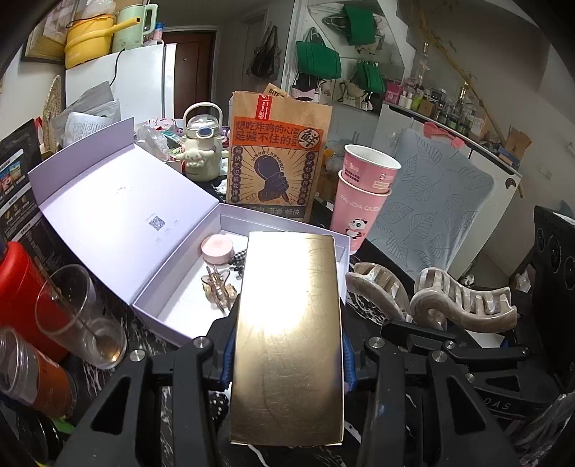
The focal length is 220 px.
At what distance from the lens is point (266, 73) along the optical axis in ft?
5.526

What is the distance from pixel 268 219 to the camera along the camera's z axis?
1.156 ft

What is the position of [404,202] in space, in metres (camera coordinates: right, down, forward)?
(0.466, -0.160, 0.778)

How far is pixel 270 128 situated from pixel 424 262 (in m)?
0.752

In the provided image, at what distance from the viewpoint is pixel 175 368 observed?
6.1 centimetres

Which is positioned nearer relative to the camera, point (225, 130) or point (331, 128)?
point (225, 130)

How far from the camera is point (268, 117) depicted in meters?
0.285

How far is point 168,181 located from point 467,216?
93.1cm

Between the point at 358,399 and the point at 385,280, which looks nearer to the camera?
the point at 385,280

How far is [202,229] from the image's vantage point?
324 millimetres

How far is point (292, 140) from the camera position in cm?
31.3

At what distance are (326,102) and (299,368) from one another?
2382 mm

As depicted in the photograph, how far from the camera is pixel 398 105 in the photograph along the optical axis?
50.79 inches

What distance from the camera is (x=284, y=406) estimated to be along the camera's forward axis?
0.067 m

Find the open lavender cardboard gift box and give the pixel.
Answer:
(173, 323)

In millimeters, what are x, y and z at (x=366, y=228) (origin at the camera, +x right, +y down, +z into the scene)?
(129, -24, 341)

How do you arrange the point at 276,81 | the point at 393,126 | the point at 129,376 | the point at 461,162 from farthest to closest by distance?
1. the point at 276,81
2. the point at 393,126
3. the point at 461,162
4. the point at 129,376

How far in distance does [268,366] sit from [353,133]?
94.80 inches
